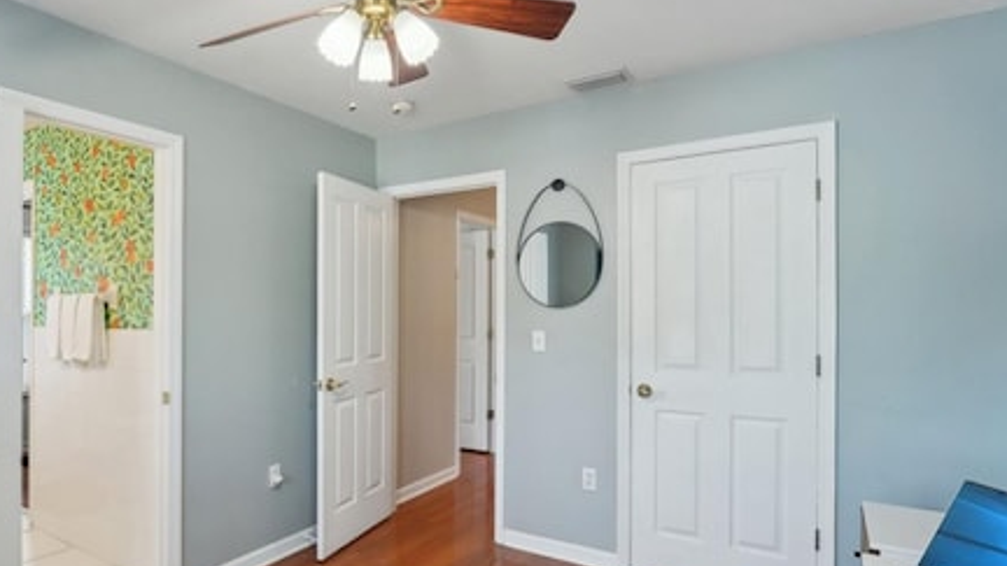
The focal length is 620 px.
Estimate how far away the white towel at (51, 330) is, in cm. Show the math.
Endpoints: (54, 292), (53, 359)
Actual size ≈ 37.8 cm
Size in the image = √((54 − 53)² + (359 − 292)²) = 67 px
Depth = focal length × actual size ÷ size in the image = 620 × 37.8 ÷ 67 = 349.8 cm
